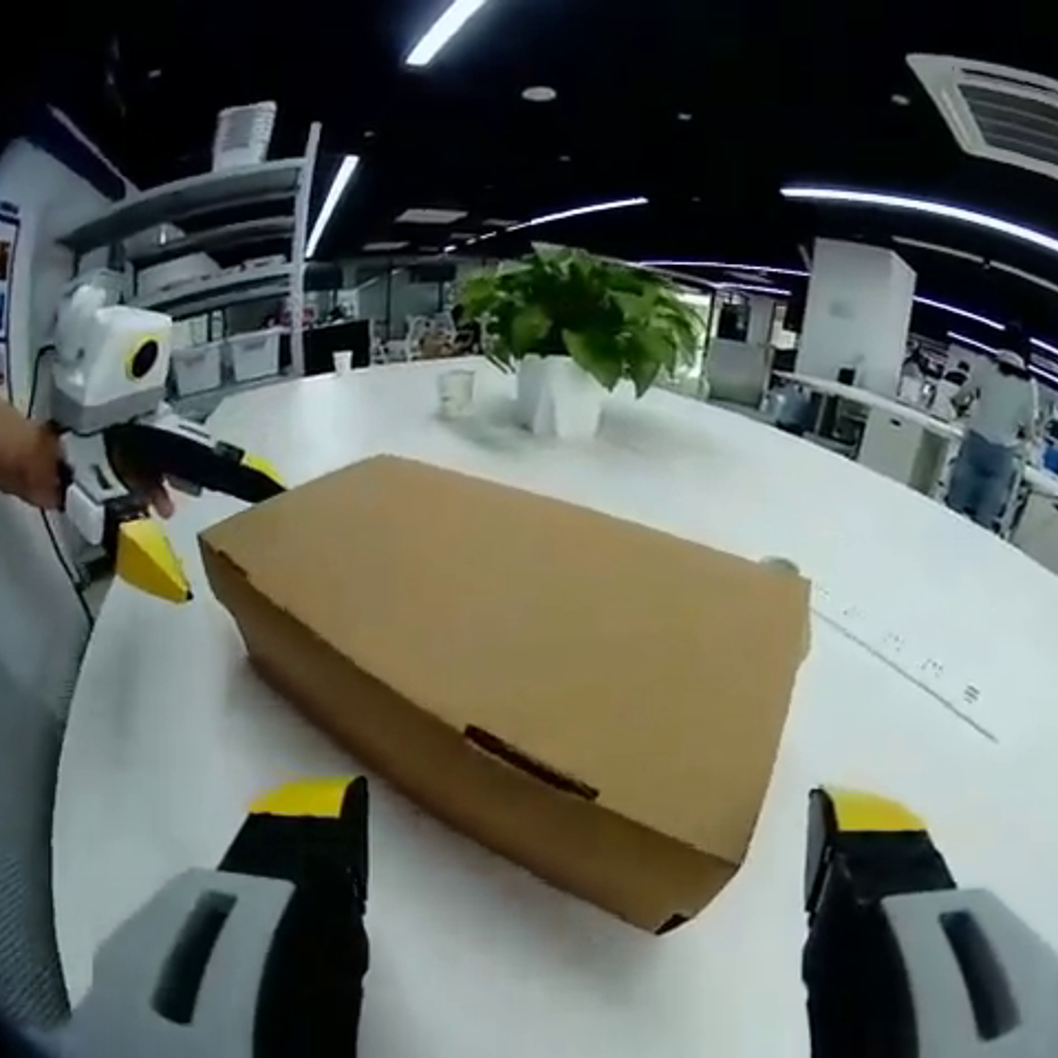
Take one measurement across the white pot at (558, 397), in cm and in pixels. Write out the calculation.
Actual size ≈ 14.2 cm
Opposite edges: (516, 396), (605, 396)
Apparent size = 605 - 516 = 89 px
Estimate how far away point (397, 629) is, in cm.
15.3
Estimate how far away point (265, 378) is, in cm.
166.7
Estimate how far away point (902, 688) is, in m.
0.27
